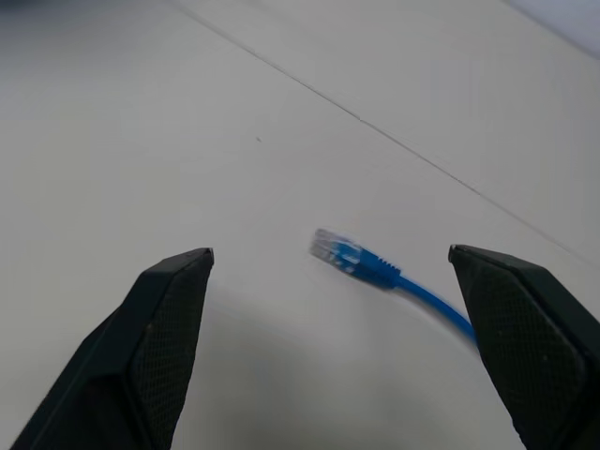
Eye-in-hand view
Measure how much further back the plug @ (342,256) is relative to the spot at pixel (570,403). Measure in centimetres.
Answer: 10.2 centimeters
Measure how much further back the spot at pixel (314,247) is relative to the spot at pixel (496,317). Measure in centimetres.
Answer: 8.5 centimeters
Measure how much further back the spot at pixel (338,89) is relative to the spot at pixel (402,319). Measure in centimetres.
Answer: 7.4 centimeters
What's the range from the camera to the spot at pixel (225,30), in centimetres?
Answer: 22.5 centimeters
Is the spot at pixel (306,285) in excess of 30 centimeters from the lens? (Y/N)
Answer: N
